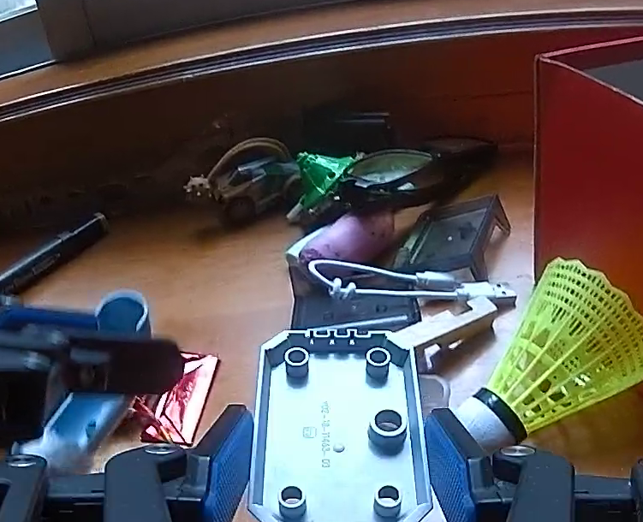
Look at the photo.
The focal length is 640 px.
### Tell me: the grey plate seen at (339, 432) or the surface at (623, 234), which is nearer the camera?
The grey plate seen at (339, 432).

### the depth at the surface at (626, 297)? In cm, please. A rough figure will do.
22 centimetres.

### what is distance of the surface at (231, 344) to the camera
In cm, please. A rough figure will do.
32 centimetres.

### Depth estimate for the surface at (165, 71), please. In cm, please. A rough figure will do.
42 centimetres.

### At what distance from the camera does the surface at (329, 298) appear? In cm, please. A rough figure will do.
31 centimetres.

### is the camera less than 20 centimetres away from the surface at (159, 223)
Nope.

